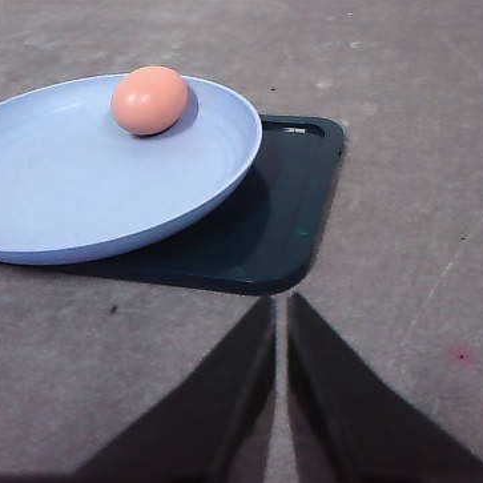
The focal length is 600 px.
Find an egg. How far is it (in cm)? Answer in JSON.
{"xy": [151, 99], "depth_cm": 38.7}
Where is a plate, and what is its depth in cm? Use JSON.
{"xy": [37, 181], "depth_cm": 36.9}
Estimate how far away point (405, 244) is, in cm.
31.4
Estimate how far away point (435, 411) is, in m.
0.233
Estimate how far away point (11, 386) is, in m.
0.255
